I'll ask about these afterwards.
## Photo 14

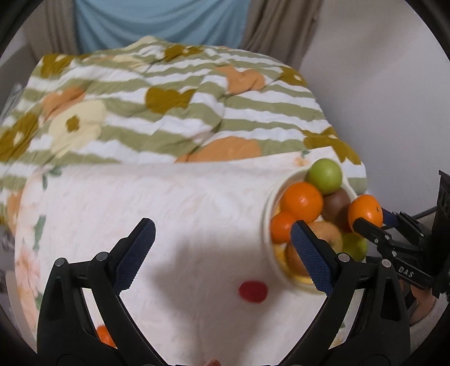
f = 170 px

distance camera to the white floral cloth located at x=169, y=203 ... 0.221 m.
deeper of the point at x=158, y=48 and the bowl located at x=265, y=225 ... The point at x=158, y=48.
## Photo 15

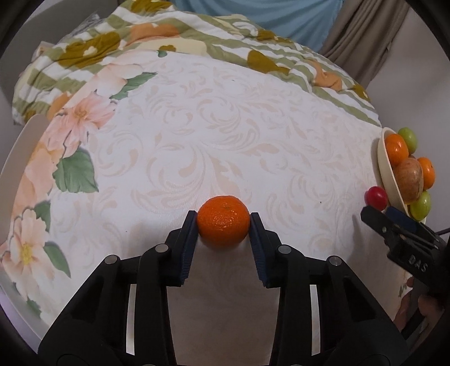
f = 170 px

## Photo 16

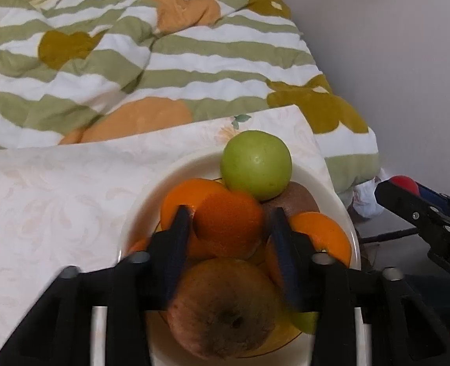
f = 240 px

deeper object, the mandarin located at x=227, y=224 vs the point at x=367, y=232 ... The point at x=367, y=232.
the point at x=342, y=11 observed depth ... 0.628 m.
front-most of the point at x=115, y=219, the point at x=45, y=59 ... The point at x=115, y=219.
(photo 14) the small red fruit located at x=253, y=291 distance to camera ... 0.163 m.
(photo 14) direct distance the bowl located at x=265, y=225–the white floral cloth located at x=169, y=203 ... 0.128 m.
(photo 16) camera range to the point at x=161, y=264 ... 0.078 m.
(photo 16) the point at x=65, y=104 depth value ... 0.336 m.
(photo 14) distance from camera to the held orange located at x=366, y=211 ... 0.155 m.
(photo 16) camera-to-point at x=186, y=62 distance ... 0.524 m.
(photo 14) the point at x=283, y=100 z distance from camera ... 0.680 m.
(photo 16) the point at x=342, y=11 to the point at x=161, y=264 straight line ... 0.946 m.
